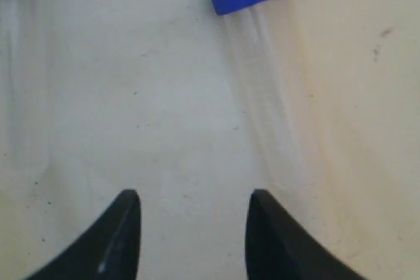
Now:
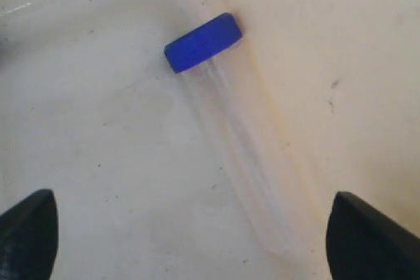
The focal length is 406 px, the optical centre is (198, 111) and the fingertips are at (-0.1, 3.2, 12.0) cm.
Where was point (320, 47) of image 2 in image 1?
out of view
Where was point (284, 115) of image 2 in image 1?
[317, 66]
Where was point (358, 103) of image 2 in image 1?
[406, 50]
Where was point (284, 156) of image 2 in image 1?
[307, 106]
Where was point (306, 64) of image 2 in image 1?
[356, 16]
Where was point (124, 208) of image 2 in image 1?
[153, 136]
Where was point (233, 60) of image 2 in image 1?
[273, 11]
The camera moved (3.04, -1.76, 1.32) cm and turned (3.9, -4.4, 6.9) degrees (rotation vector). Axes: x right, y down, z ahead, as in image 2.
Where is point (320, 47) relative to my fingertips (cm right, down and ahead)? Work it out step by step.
Match in image 1: out of view, so can't triangulate
Depth by eye ≈ 12.3 cm
Right of the camera = (x − centre x) × depth ÷ focal length = (320 − 198) × 12.3 ÷ 406 = 3.7 cm
Down from the camera = (y − centre y) × depth ÷ focal length = (47 − 111) × 12.3 ÷ 406 = -1.9 cm
Offset = (right, down, depth) − fingertips = (3.7, -1.9, 12.3) − (-0.1, 3.2, 12.0) = (3.8, -5.1, 0.3) cm
If I closed now, would that point be between the fingertips? no
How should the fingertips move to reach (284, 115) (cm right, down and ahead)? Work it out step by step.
Match in image 1: (317, 66)
Lens distortion: small
With the camera's turn undone = (317, 66) rotated by (-3.9, 4.4, -6.9) degrees = (346, 77)
Disparity in x = 346 − 284 = 62 px
Pixels from centre = 346 − 198 = 148 px
Depth = (focal length × move right − pixels from centre × move ahead) ÷ disparity = (406 × 3.04 − 148 × 1.32) ÷ 62 = (1234.24 − 195.36) ÷ 62 = 1038.88 ÷ 62 = 16.8 cm
Right of the camera = (x − centre x) × depth ÷ focal length = (284 − 198) × 16.8 ÷ 406 = 3.6 cm
Down from the camera = (y − centre y) × depth ÷ focal length = (115 − 111) × 16.8 ÷ 406 = 0.2 cm
Offset = (right, down, depth) − fingertips = (3.6, 0.2, 16.8) − (-0.1, 3.2, 12.0) = (3.7, -3.0, 4.8) cm
If I closed now, would that point be between the fingertips? no
